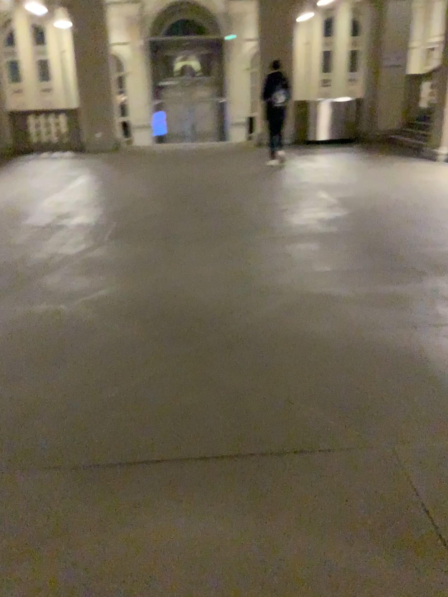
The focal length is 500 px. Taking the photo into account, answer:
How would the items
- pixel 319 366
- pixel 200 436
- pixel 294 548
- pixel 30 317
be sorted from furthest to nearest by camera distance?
1. pixel 30 317
2. pixel 319 366
3. pixel 200 436
4. pixel 294 548

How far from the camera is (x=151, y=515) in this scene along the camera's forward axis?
5.45 ft

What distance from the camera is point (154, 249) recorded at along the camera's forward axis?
175 inches

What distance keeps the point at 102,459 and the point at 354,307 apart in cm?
187

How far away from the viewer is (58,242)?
4789 millimetres

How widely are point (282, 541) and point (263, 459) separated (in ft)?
1.25

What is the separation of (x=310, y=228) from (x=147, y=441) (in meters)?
3.40

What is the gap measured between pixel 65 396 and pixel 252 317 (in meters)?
1.22

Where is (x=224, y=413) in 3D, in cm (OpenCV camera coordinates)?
(0, 53, 219)

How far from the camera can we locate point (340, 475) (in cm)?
181

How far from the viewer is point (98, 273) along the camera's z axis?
3930 mm

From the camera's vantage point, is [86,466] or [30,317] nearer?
[86,466]

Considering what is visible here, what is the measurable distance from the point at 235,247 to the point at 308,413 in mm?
2473

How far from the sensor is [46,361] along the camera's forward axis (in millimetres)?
2643

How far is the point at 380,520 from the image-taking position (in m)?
1.62

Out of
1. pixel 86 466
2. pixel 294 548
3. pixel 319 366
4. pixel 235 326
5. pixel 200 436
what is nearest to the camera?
pixel 294 548

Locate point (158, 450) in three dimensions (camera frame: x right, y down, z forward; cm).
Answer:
(-25, 62, 196)

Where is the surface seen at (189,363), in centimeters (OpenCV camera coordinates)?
(-18, 37, 258)

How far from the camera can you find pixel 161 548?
154 cm

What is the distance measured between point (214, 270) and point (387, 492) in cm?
241

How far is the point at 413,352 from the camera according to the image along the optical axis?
104 inches

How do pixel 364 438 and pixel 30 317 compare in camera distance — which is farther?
pixel 30 317

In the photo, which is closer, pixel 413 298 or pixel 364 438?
pixel 364 438
